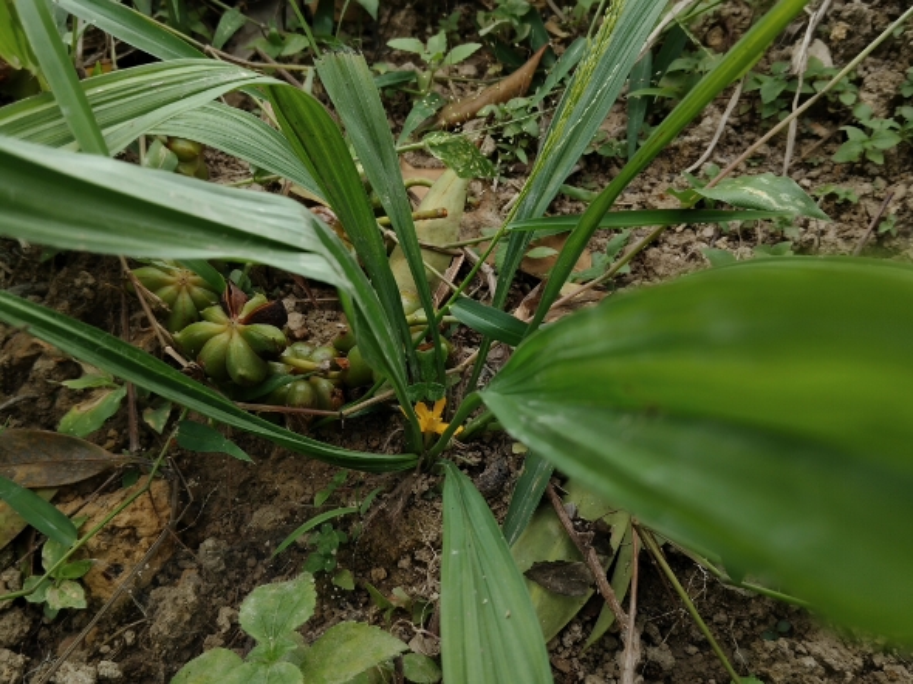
Of the two, the green seedling at (x=434, y=54) and the broad green leaf at (x=382, y=183), which one is farther back? Answer: The green seedling
Can you estimate how far the green seedling at (x=434, y=54) is from the green unripe fruit at (x=178, y=293)? I need it in centimetres. Round it. Answer: 21 cm
how far away is the long narrow green leaf at (x=358, y=226) from the camera in this shot
I need it in centimetres. Round it. Answer: 36 cm
Depth reading at the green unripe fruit at (x=178, y=293)? I need it in centimetres. Round it. Answer: 40 cm
